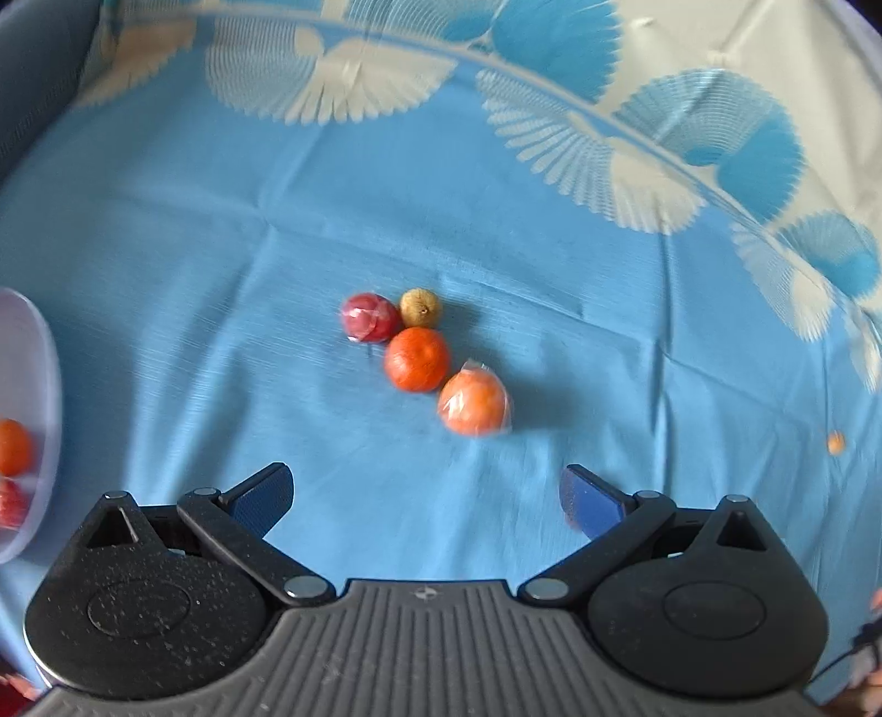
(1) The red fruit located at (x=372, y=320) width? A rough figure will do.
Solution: 3cm.
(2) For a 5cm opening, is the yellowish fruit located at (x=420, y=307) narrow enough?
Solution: Yep.
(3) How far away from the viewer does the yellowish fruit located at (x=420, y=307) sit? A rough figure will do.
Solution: 24cm.
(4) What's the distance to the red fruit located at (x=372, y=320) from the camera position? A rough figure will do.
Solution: 23cm.
